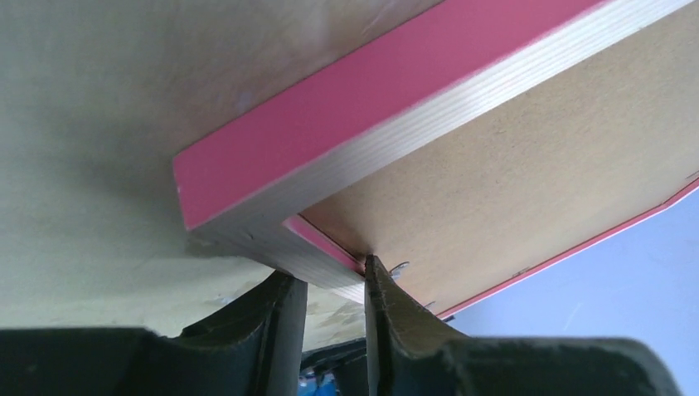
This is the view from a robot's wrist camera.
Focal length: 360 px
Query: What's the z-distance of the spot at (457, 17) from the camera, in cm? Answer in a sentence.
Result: Measured from the camera, the spot at (457, 17) is 6.8 centimeters away.
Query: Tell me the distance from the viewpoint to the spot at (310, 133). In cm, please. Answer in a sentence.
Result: Relative to the camera, the spot at (310, 133) sits at a depth of 7.0 centimeters.
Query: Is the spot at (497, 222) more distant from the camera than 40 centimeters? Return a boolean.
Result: false
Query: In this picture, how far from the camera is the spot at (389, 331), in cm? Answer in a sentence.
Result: Measured from the camera, the spot at (389, 331) is 7.1 centimeters away.
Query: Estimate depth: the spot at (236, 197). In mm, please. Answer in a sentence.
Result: Looking through the camera, the spot at (236, 197) is about 72 millimeters away.
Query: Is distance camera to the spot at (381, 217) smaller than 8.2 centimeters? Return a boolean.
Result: false
